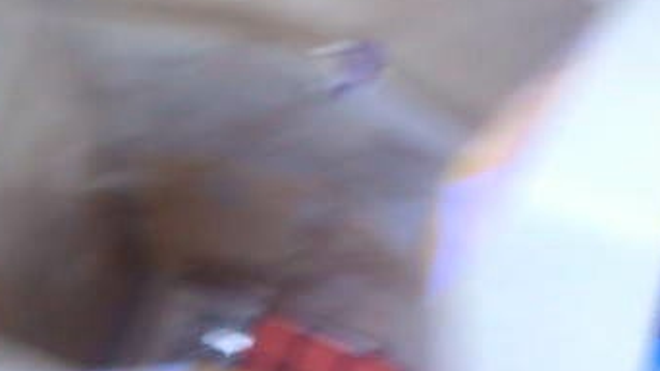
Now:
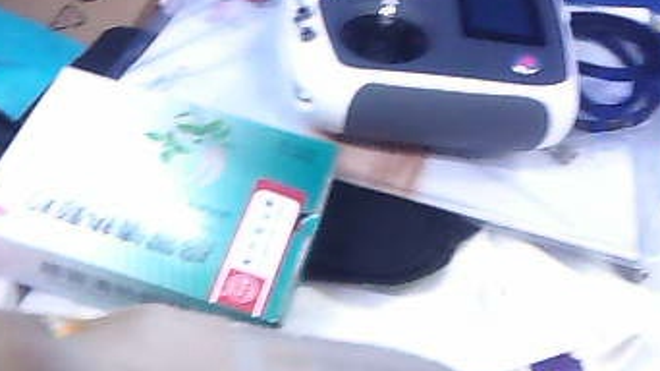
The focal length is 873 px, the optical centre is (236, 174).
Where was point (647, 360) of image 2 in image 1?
hidden
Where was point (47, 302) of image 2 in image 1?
out of view
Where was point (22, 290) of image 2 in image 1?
out of view
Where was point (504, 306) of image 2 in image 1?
out of view
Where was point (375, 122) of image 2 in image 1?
out of view
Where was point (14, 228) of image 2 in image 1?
out of view
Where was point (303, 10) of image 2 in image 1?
out of view
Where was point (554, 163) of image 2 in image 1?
out of view
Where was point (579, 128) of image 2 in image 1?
out of view
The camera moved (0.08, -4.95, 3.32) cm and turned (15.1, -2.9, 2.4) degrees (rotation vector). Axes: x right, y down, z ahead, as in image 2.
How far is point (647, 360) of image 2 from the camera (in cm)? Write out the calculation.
In image 1: hidden, so can't triangulate
Depth: about 42.6 cm
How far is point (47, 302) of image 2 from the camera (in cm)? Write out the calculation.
In image 1: out of view, so can't triangulate
Depth: about 40.2 cm
